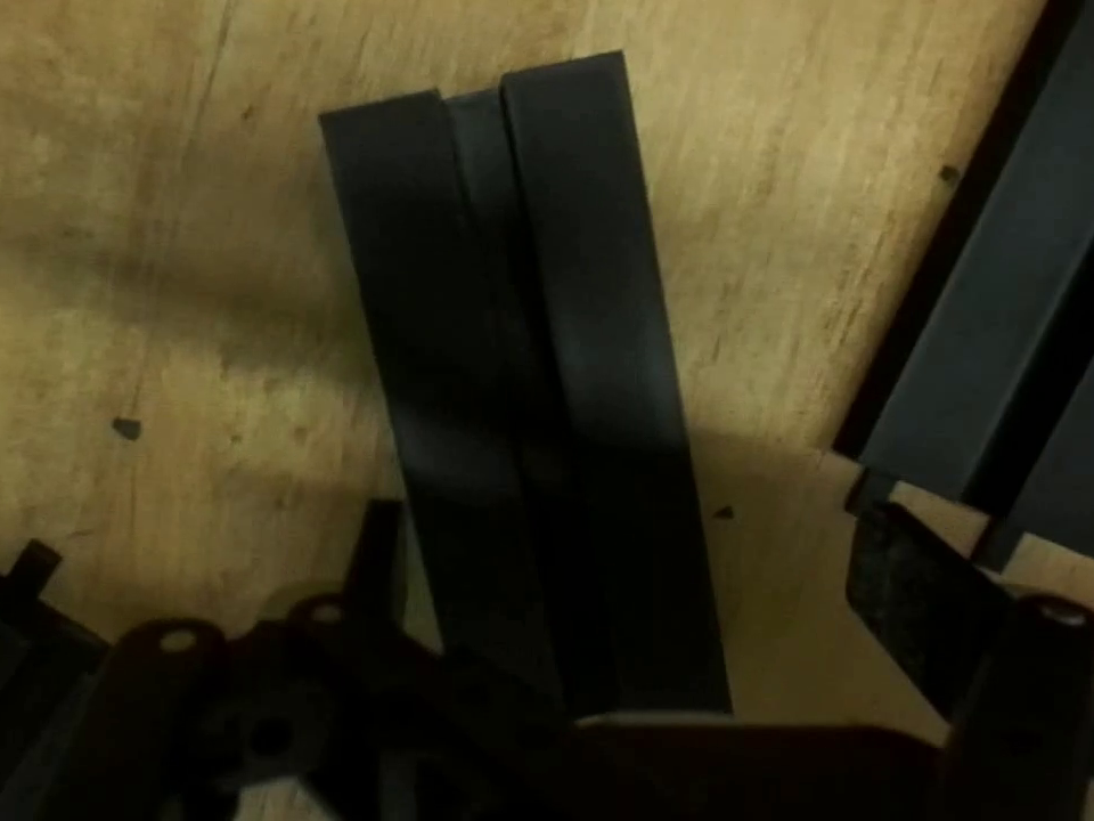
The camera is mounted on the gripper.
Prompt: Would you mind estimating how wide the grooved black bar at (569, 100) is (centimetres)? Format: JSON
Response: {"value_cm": 2.5}

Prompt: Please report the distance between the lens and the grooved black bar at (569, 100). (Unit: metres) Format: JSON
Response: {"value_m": 0.172}

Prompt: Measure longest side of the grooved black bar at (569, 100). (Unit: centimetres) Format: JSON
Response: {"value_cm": 14.6}

